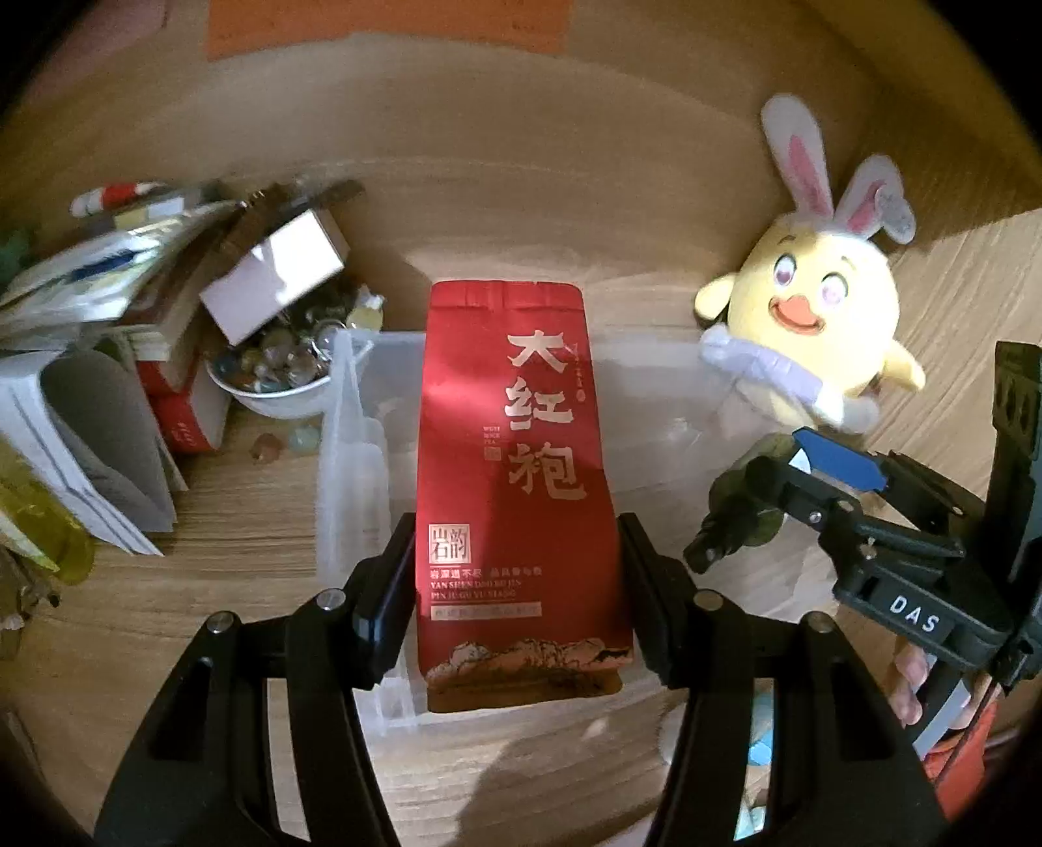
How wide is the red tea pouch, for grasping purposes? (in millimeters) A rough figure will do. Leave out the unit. 50
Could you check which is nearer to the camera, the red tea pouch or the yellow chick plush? red tea pouch
